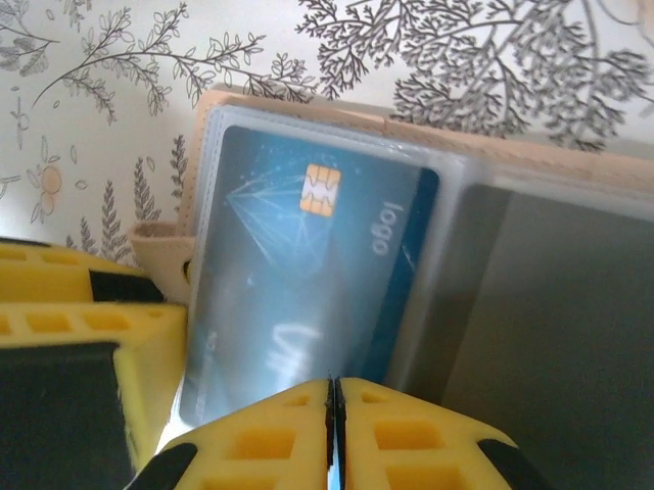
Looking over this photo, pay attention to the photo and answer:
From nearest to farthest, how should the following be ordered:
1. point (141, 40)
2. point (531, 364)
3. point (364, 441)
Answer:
point (364, 441) < point (531, 364) < point (141, 40)

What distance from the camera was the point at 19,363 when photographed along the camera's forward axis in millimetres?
68

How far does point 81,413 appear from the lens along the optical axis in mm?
78

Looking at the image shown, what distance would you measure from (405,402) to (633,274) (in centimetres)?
4.9

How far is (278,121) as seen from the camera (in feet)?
0.309

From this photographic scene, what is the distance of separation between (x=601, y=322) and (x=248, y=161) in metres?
0.083

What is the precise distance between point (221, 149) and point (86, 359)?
0.055m

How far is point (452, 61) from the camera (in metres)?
0.089

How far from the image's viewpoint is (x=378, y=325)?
0.296 ft

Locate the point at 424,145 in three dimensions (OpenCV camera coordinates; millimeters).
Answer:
(20, -21, 85)

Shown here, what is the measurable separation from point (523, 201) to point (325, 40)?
6.4cm

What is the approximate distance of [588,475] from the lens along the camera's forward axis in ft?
0.264

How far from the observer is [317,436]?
0.211 feet

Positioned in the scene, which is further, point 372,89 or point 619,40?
point 372,89

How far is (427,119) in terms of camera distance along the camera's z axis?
0.092 m

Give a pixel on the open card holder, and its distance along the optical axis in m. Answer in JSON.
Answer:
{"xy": [552, 152], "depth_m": 0.082}

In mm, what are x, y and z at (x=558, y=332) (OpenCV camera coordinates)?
(46, 18, 80)

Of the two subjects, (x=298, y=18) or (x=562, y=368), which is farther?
(x=298, y=18)

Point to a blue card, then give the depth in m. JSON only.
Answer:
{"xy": [307, 277], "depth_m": 0.096}
